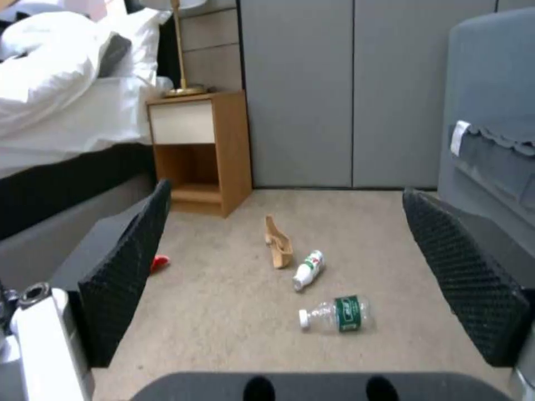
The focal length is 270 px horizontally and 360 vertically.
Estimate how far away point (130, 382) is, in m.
0.56
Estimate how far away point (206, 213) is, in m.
1.31
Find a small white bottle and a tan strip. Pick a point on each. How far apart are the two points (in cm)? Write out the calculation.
Small white bottle: at (309, 269), depth: about 77.7 cm
Tan strip: at (279, 250), depth: about 90.0 cm
Difference in the image plane: about 8.3 cm
Depth difference = 90.0 - 77.7 = 12.3 cm
Straight-line distance = sqrt(difference in the image plane^2 + depth difference^2) = sqrt(8.3^2 + 12.3^2) = 14.8 cm
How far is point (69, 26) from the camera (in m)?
1.01
